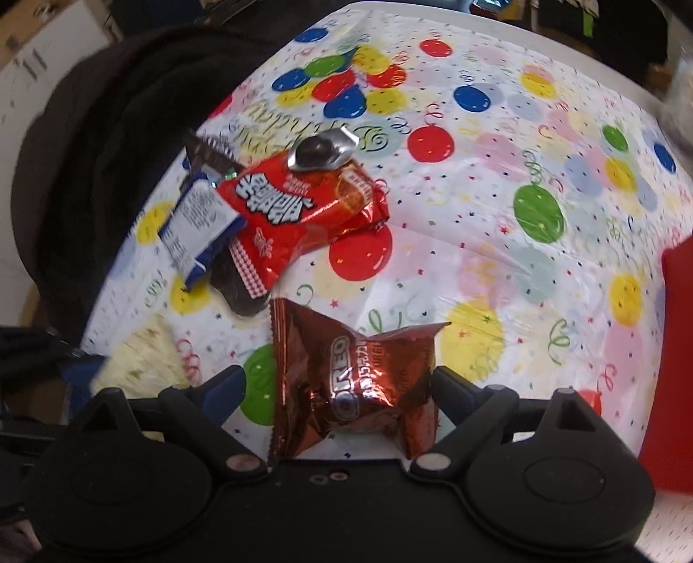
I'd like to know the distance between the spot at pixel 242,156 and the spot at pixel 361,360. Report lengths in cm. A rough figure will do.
22 centimetres
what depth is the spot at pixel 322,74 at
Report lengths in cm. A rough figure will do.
29 centimetres
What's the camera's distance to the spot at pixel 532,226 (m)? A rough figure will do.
0.21 metres
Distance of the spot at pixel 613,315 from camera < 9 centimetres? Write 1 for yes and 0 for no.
0
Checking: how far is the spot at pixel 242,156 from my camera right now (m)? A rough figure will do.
0.26 metres
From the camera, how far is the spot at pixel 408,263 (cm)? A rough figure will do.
21 centimetres
